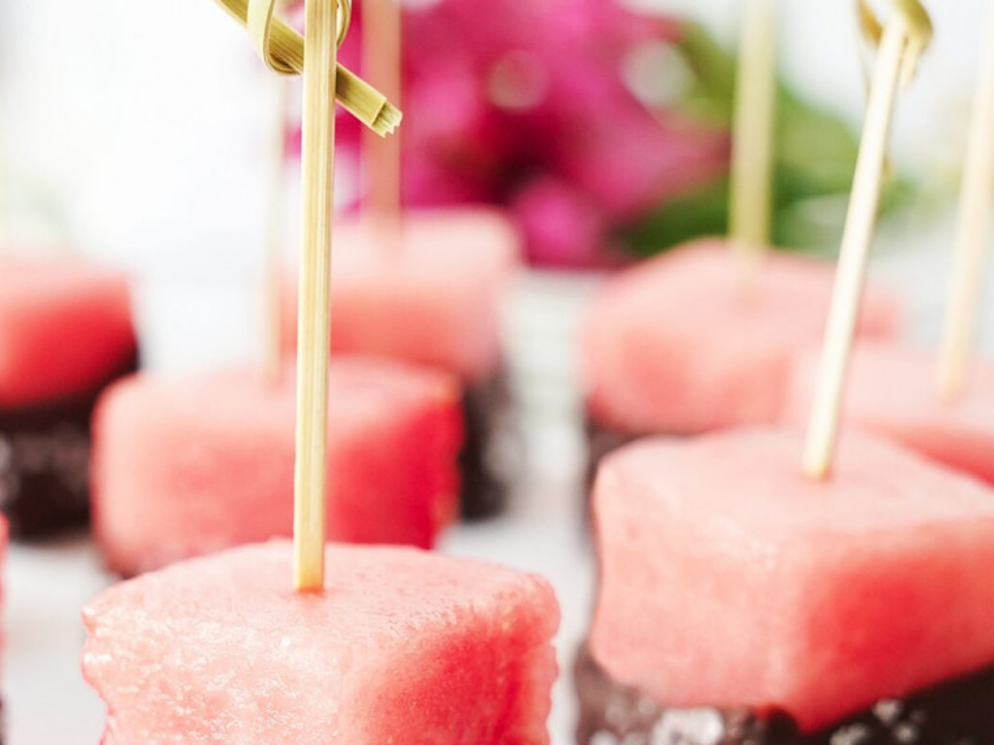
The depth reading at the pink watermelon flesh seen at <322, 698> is 20 centimetres.
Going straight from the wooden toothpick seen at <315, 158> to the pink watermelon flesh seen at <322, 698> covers 4 centimetres.
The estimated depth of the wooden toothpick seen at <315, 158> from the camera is 20 centimetres.
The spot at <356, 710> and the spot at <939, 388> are 9 centimetres apart.
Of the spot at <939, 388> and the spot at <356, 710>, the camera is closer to the spot at <356, 710>.
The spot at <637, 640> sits 24 centimetres from the camera.
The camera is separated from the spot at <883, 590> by 22 centimetres.
